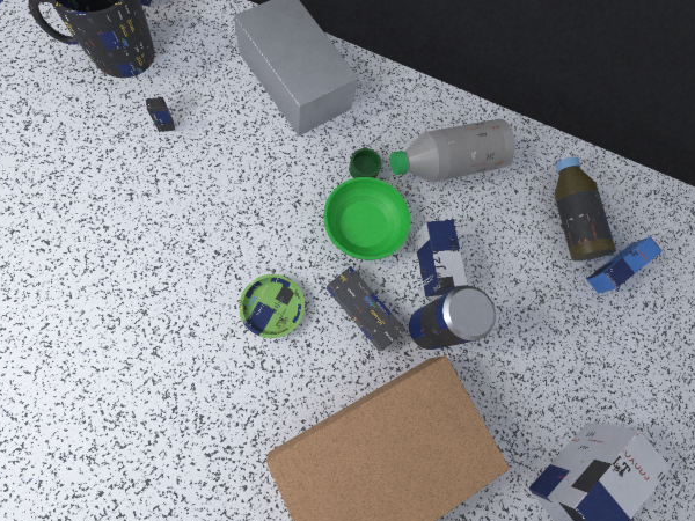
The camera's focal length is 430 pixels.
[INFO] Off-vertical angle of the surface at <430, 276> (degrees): 0
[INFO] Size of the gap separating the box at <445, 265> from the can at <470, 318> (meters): 0.012
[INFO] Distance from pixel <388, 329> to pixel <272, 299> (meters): 0.142
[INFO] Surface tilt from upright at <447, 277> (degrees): 90
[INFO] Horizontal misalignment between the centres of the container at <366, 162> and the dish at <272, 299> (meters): 0.222
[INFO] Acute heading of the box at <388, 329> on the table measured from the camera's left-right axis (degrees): 49
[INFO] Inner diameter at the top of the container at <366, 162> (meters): 0.035
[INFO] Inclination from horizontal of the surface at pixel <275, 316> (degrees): 0
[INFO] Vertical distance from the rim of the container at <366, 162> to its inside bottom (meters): 0.015
